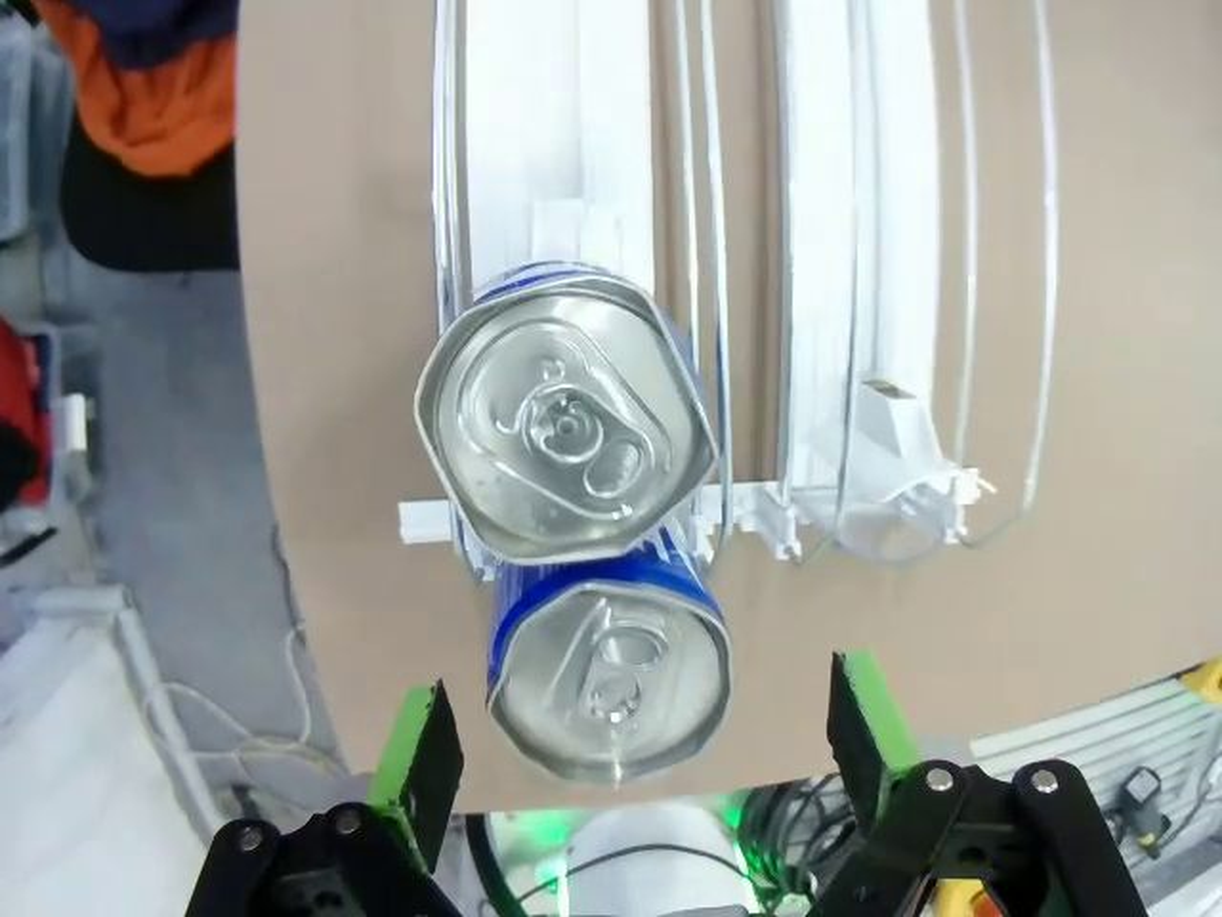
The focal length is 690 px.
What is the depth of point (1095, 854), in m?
0.071
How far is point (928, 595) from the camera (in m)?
0.309
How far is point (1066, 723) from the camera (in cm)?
55.5
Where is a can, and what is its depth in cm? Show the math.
Location: (562, 419)
Opposite edges: (439, 477), (685, 354)
Size in the image = sqrt((685 - 439)^2 + (477 - 354)^2) = 275 px
Real size ≈ 4.7 cm
Distance = focal length * real size / size in the image = 690 * 4.7 / 275 = 11.8 cm
